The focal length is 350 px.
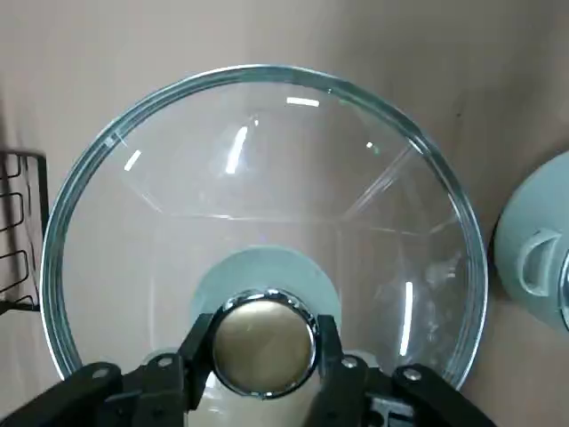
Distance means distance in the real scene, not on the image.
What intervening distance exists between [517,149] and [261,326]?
0.466 metres

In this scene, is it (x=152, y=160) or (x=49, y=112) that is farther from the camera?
(x=49, y=112)

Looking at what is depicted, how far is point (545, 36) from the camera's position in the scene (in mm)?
415

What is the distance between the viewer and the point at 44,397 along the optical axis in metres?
0.090

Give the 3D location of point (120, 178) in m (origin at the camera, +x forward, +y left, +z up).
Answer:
(0.189, 0.091, 0.022)

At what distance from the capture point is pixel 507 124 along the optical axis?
441 millimetres

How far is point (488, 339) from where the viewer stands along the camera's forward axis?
51.9 centimetres

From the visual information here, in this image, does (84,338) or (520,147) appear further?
(520,147)

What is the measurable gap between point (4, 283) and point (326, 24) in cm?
56.2

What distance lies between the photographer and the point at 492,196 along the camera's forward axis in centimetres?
46.3

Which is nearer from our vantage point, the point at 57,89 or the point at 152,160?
the point at 152,160

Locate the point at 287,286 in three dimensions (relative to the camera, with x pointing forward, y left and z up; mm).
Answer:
(145, -1, -28)

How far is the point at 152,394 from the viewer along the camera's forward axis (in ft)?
0.284

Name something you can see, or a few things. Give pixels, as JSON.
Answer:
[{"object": "glass lid", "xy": [267, 151]}]

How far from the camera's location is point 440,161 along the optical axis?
18.3 cm

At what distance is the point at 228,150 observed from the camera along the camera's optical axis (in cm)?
21.5

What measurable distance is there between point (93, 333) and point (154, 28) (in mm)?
348

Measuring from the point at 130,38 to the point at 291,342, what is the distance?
0.433 metres
